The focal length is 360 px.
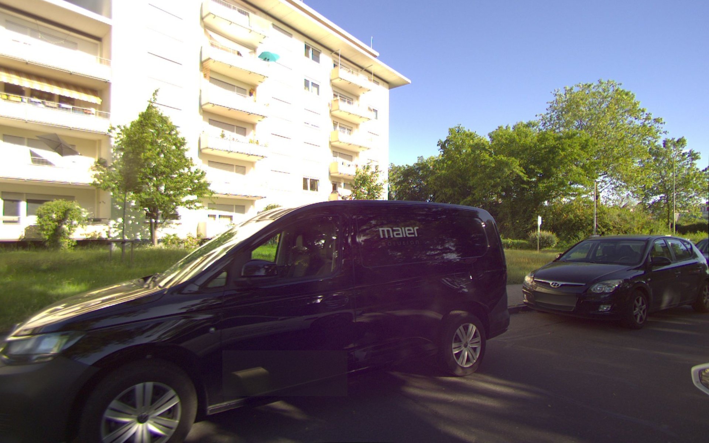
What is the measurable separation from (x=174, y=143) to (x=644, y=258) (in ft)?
67.0

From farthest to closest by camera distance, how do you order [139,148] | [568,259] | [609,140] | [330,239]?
1. [609,140]
2. [139,148]
3. [568,259]
4. [330,239]

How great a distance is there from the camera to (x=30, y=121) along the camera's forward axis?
18362 mm

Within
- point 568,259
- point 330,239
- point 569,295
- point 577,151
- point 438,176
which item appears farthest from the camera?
point 438,176

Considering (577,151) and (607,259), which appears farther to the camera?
(577,151)

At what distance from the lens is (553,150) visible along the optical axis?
29440 mm

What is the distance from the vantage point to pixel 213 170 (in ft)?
82.1

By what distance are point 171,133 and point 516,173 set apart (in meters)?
26.1

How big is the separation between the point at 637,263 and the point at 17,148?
25694mm

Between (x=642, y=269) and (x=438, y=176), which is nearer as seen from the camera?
(x=642, y=269)

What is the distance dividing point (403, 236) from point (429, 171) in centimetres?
4317

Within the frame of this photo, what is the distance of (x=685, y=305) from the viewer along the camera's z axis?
728 cm

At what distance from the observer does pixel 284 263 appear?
440 cm

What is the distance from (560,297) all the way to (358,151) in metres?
32.0

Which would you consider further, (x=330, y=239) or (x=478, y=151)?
(x=478, y=151)

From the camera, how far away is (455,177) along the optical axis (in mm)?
39573

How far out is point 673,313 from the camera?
21.4 ft

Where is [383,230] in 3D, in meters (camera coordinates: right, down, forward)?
(0.25, 0.06, 3.47)

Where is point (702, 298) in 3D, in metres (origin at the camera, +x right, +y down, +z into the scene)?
(6.82, 1.41, 7.17)

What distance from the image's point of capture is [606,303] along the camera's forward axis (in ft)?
18.7

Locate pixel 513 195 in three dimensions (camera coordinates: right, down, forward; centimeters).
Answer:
(1425, -255, 3322)

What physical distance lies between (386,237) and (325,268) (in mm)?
716

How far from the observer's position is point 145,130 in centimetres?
1191
